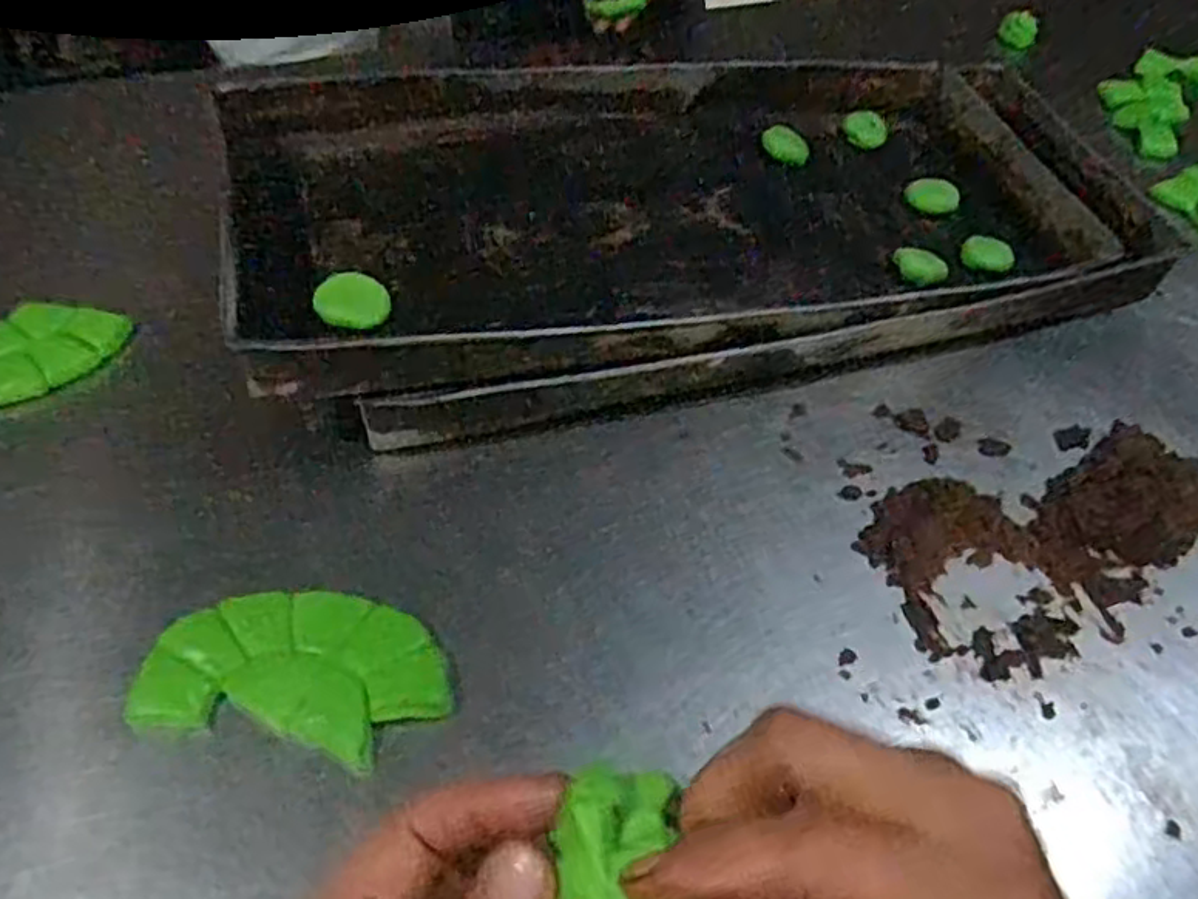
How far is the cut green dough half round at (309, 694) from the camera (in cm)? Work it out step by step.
Opposite edges: (154, 642), (454, 704)
Physical size ≈ 21.2 cm
Size in pixels = √((454 - 154)² + (704 - 642)²) = 306 px
Focal length ≈ 910 px
Distance from the camera = focal length × physical size / size in pixels = 910 × 21.2 / 306 = 63.0 cm
